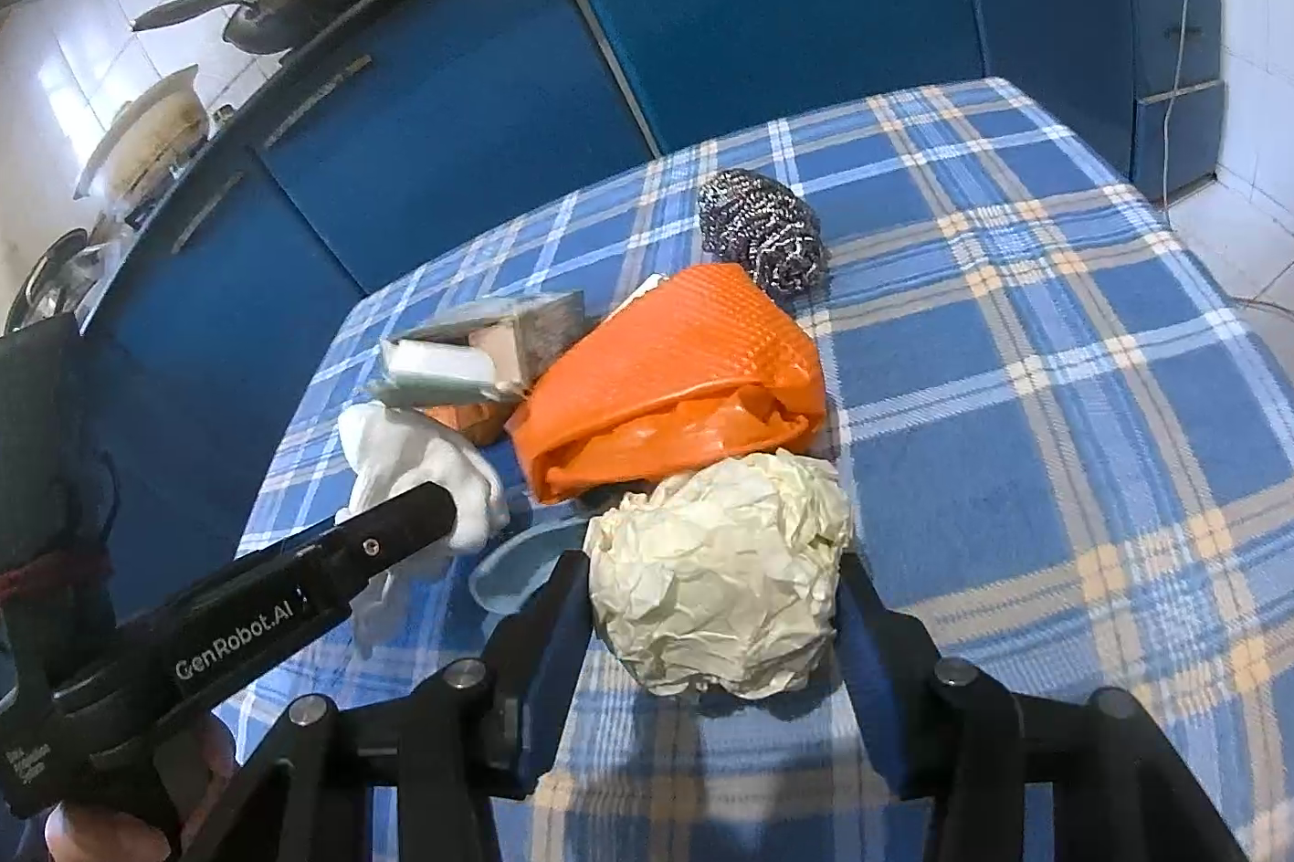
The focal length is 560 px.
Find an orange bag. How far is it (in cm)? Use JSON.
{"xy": [699, 372], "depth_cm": 13.9}
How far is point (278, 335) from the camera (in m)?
0.54
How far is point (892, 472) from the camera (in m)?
0.16
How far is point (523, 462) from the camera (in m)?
0.16
